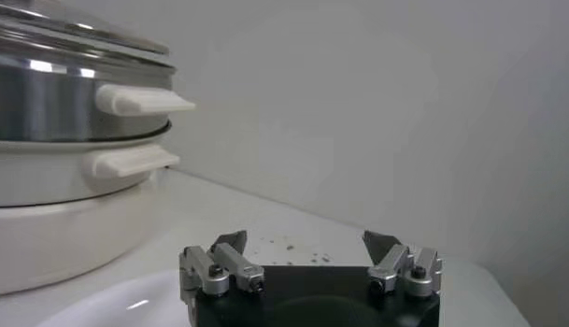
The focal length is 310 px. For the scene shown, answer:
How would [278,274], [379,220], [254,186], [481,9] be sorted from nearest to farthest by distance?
1. [278,274]
2. [481,9]
3. [379,220]
4. [254,186]

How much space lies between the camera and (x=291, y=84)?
0.563 meters

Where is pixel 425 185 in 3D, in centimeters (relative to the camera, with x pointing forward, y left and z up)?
(53.6, -25.1, -3.9)

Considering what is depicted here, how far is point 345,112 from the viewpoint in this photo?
0.546 metres

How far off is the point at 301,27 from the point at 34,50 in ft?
1.335

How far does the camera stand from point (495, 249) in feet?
1.736

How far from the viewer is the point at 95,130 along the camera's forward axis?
272 millimetres

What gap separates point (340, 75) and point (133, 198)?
38.1cm

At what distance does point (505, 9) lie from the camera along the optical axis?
448 mm

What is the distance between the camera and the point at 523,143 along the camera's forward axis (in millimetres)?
480

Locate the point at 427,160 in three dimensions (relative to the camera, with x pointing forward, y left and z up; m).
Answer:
(0.526, -0.250, 0.006)

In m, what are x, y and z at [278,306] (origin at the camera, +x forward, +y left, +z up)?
(0.132, 0.002, -0.062)

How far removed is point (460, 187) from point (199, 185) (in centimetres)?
48.7

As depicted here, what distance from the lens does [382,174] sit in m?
0.552

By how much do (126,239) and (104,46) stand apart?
211 mm

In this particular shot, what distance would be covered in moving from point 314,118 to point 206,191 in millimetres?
251

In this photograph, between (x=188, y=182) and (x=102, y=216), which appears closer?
(x=102, y=216)

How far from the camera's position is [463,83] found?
1.589 feet

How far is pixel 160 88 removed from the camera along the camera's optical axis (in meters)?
0.327

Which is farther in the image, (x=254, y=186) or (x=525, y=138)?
(x=254, y=186)

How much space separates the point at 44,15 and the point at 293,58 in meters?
0.383

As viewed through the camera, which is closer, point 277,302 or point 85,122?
point 277,302

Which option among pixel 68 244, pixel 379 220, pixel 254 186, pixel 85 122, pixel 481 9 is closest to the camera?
pixel 85 122
